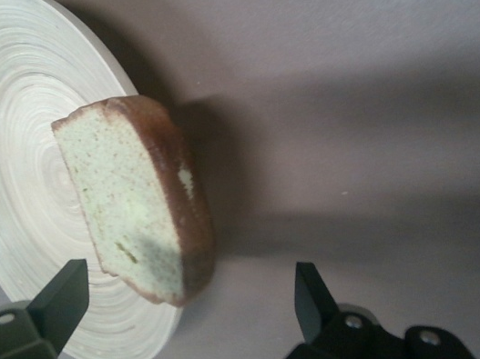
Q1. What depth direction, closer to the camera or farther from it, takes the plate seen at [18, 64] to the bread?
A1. Closer

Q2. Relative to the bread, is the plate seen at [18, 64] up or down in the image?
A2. Up

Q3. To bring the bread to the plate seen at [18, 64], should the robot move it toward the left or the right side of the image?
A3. Left

